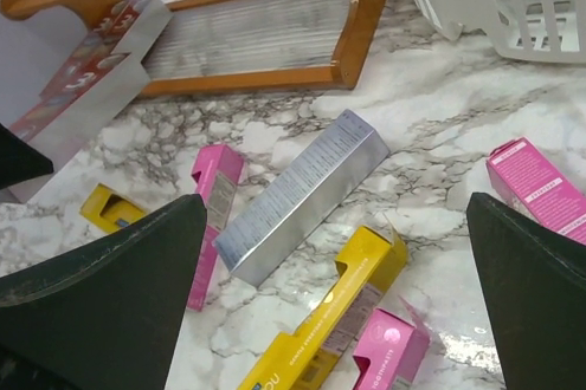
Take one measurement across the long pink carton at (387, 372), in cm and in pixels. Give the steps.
Real span ≈ 4.1 cm
Opposite edges: (353, 357), (411, 382)
Span in pixels = √((411 − 353)² + (382 − 357)²) = 63 px
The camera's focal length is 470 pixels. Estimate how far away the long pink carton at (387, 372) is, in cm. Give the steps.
Distance from the camera = focal length × real span / span in pixels = 470 × 4.1 / 63 = 30.6 cm
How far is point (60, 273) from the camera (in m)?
0.085
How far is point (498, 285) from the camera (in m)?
0.119
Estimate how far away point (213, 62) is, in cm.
61.7
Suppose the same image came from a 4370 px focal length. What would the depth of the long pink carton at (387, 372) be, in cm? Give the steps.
Distance from the camera = focal length × real span / span in pixels = 4370 × 4.1 / 63 = 284.4 cm
